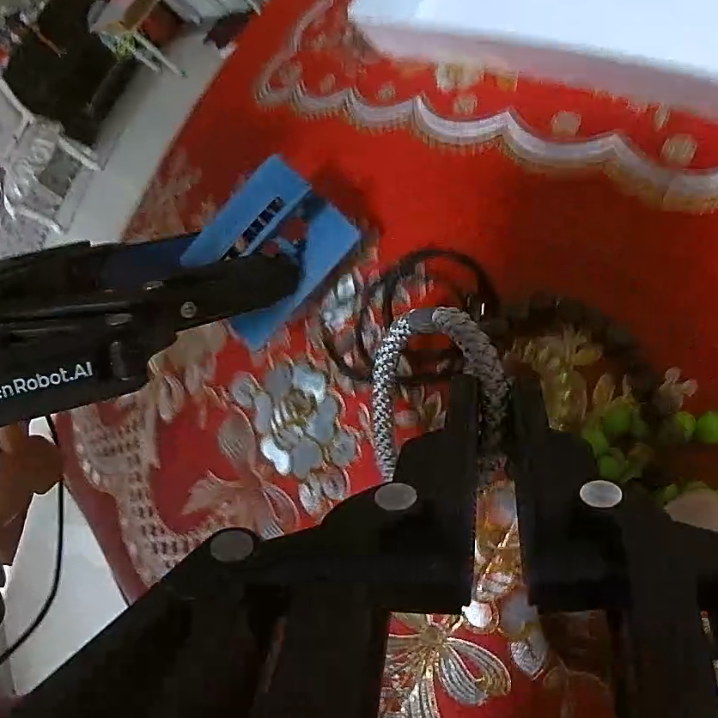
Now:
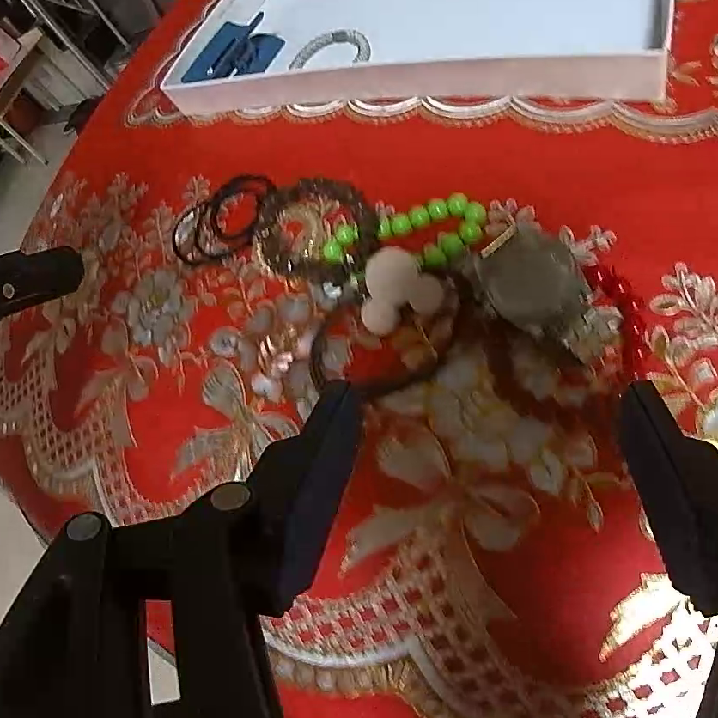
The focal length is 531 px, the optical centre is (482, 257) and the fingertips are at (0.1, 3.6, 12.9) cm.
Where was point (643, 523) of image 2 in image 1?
out of view
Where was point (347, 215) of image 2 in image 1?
[615, 377]
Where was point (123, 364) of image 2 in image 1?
[248, 482]
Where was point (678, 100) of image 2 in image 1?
out of view
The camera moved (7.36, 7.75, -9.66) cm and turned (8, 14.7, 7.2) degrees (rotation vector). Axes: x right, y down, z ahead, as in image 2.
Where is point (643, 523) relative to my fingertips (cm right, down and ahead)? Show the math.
Match in image 1: out of view, so can't triangulate
Depth by eye ~ 16.2 cm
Right of the camera ~ 5.6 cm
Down from the camera ~ 9.2 cm
Offset = (right, down, depth) - fingertips = (5.6, 9.2, 16.2) - (0.1, 3.6, 12.9) = (5.5, 5.6, 3.3) cm
Between the fingers? no
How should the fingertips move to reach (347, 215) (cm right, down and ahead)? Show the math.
Match in image 1: (615, 377)
Lens distortion: small
Without the rotation = (615, 377) rotated by (-8, -14.7, -7.2) degrees = (497, 443)
Disparity in y = 443 - 215 = 228 px
Pixels from centre = 443 - 257 = 186 px
Depth = (focal length * move down - pixels from centre * move ahead) / disparity = (531 * 7.75 - 186 * (-9.66)) / 228 = (4115.25 - (-1796.76)) / 228 = 5912.01 / 228 = 25.9 cm
Right of the camera ~ -6.8 cm
Down from the camera ~ -2.1 cm
Offset = (right, down, depth) - fingertips = (-6.8, -2.1, 25.9) - (0.1, 3.6, 12.9) = (-6.9, -5.7, 13.0) cm
Between the fingers? no
